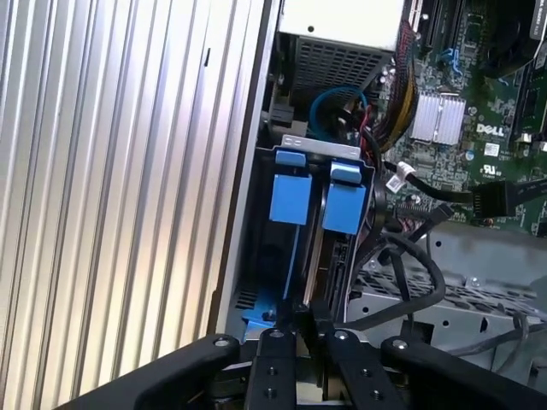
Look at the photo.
[request] The surface at (461, 73) vs the surface at (379, 366), which is nearer the lens?
[reply] the surface at (379, 366)
[request] As seen in the photo, which lies farther from the camera: the surface at (402, 32) or the surface at (283, 200)?
[reply] the surface at (402, 32)
[request] Tell me how far into the scene the surface at (420, 108) sits, measured from the camera.
[reply] 0.306 meters
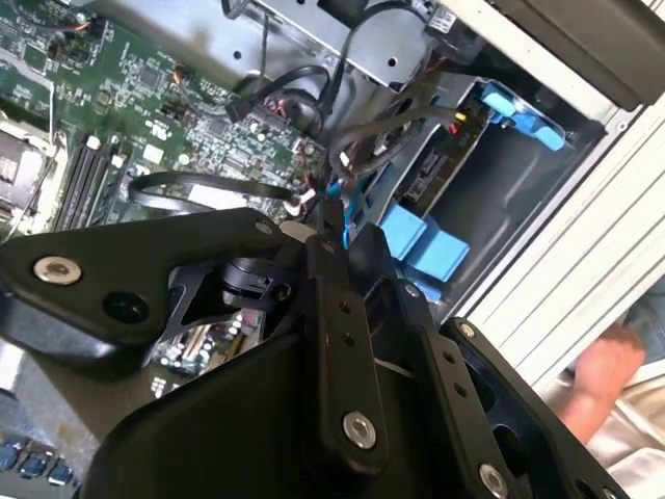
[request] The surface at (603, 28) vs the surface at (429, 352), which is nearer the lens?
[reply] the surface at (429, 352)
[request] As seen in the photo, which lies farther from the camera: the surface at (656, 166) or the surface at (341, 414)?
[reply] the surface at (656, 166)
[request] Tell me how far into the scene the surface at (528, 168) sits, measured from the camera.
[reply] 0.246 meters
